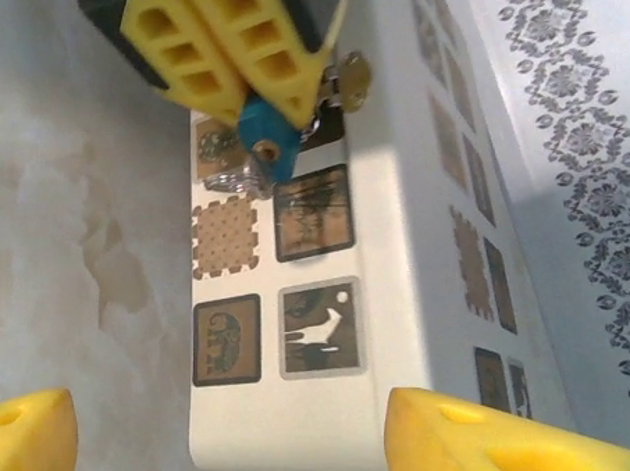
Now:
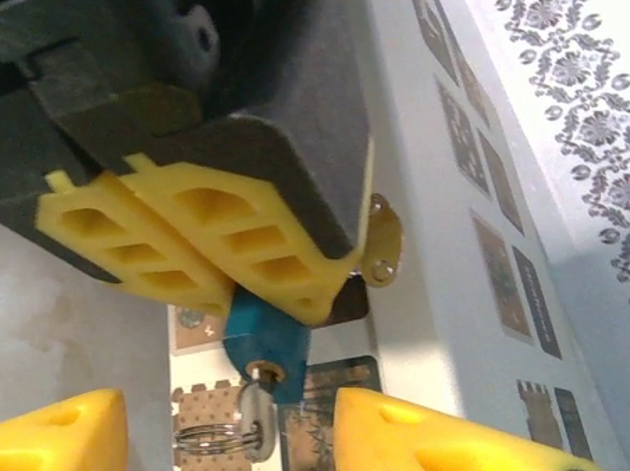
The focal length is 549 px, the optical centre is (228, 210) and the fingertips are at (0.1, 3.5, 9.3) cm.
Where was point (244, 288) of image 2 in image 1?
[252, 89]
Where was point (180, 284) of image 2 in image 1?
[208, 89]
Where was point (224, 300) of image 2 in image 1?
[238, 105]
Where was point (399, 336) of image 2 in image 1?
[363, 145]
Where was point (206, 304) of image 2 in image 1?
[225, 111]
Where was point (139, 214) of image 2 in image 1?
[188, 13]
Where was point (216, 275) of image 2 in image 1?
[234, 77]
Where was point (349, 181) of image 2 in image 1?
out of view
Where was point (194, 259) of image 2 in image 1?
[220, 58]
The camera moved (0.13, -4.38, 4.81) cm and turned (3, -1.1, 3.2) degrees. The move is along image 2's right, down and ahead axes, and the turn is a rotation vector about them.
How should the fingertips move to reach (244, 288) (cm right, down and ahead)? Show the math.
Match in image 1: (252, 89)
Lens distortion: small
Corrected for the turn = (252, 89) rotated by (-3, 1.1, -3.2) degrees = (256, 117)
Shift in y = 117 − 288 = -171 px
Pixels from centre = 117 − 210 = -93 px
Depth = (focal length × move down − pixels from centre × move ahead) / shift = (549 × (-4.38) − (-93) × 4.81) / (-171) = (-2404.62 − (-447.33)) / (-171) = -1957.29 / (-171) = 11.4 cm
Right of the camera = (x − centre x) × depth / focal length = (244 − 228) × 11.4 / 549 = 0.3 cm
Down from the camera = (y − centre y) × depth / focal length = (288 − 210) × 11.4 / 549 = 1.6 cm
From the fingertips = (right, down, depth) − fingertips = (0.3, 1.6, 11.4) − (0.1, 3.5, 9.3) = (0.2, -1.9, 2.1) cm
Between the fingers? no
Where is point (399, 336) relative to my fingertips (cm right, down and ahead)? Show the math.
Match in image 1: (363, 145)
Lens distortion: small
Corrected for the turn = (363, 145) rotated by (-3, 1.1, -3.2) degrees = (370, 166)
Shift in y = 166 − 336 = -170 px
Pixels from centre = 166 − 210 = -44 px
Depth = (focal length × move down − pixels from centre × move ahead) / shift = (549 × (-4.38) − (-44) × 4.81) / (-170) = (-2404.62 − (-211.64)) / (-170) = -2192.98 / (-170) = 12.9 cm
Right of the camera = (x − centre x) × depth / focal length = (399 − 228) × 12.9 / 549 = 4.0 cm
Down from the camera = (y − centre y) × depth / focal length = (336 − 210) × 12.9 / 549 = 3.0 cm
From the fingertips = (right, down, depth) − fingertips = (4.0, 3.0, 12.9) − (0.1, 3.5, 9.3) = (3.9, -0.5, 3.6) cm
Between the fingers? no
